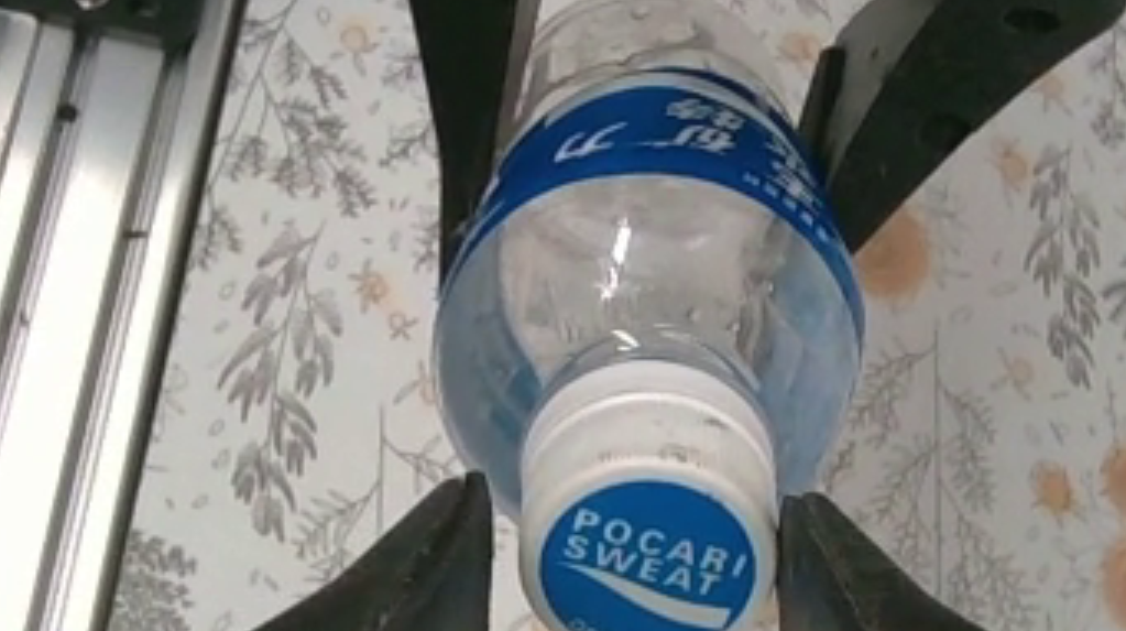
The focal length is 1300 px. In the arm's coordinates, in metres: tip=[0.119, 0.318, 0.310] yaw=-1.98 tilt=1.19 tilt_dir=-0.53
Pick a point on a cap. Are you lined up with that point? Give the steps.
Cap: pixel (652, 490)
Where the gripper would land, going straight down: (631, 518)
Gap right in the image ~ 0.000 m
Gap up in the image ~ 0.001 m
Image right, in the arm's axes = (cos(yaw), sin(yaw)) = (cos(-1.98), sin(-1.98)) = (-0.398, -0.917)
Image up, in the arm's axes = (-sin(yaw), cos(yaw)) = (0.917, -0.398)
Move = gap right * image right + gap up * image up = 0.000 * (-0.398, -0.917) + 0.001 * (0.917, -0.398) = (0.001, 0.000) m
Target = tip + move = (0.119, 0.318) + (0.001, 0.000) = (0.120, 0.318) m
Length of the move = sqrt(0.001**2 + 0.000**2) = 0.001 m
Lined up (within 0.02 m)? 0.001 < 0.02, so yes
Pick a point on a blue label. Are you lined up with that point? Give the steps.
Blue label: pixel (645, 563)
Where the gripper would land, going straight down: (631, 518)
Gap right in the image ~ 0.001 m
Gap up in the image ~ -0.006 m
Image right, in the arm's axes = (cos(yaw), sin(yaw)) = (cos(-1.98), sin(-1.98)) = (-0.398, -0.917)
Image up, in the arm's axes = (-sin(yaw), cos(yaw)) = (0.917, -0.398)
Move = gap right * image right + gap up * image up = 0.001 * (-0.398, -0.917) + (-0.006) * (0.917, -0.398) = (-0.006, 0.001) m
Target = tip + move = (0.119, 0.318) + (-0.006, 0.001) = (0.113, 0.319) m
Length of the move = sqrt((-0.006)**2 + 0.001**2) = 0.006 m
Lined up (within 0.02 m)? 0.006 < 0.02, so yes
